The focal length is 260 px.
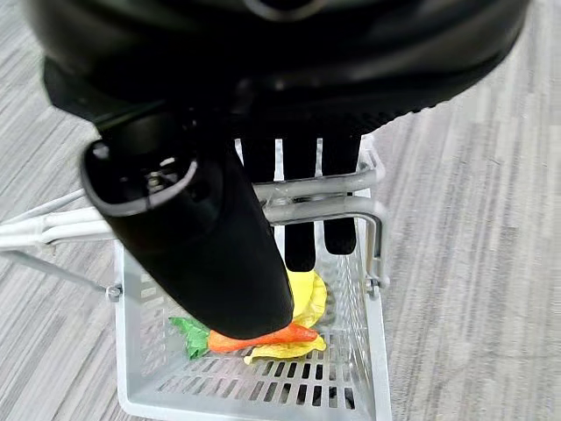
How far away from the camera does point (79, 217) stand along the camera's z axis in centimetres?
10.9

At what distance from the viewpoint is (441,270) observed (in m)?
0.575

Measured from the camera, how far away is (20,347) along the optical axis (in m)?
0.636

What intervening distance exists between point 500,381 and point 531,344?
0.098 meters

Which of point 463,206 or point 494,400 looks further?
point 463,206

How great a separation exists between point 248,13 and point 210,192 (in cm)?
3.2

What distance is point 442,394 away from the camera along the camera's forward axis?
48.9cm

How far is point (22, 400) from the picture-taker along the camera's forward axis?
1.920ft

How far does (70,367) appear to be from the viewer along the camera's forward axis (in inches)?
23.69

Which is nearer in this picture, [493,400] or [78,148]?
[493,400]

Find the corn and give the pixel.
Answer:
(308, 293)

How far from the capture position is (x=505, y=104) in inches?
28.40

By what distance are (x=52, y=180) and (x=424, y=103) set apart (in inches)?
43.51

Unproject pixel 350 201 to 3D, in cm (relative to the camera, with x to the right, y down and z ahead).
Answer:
(2.5, -0.6, 9.6)

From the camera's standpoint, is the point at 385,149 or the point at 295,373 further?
the point at 385,149

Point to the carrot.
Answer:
[263,338]

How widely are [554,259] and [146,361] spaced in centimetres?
78.0

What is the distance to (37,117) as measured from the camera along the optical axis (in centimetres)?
97.4

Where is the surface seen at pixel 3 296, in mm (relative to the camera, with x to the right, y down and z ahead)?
(-742, 207, 697)
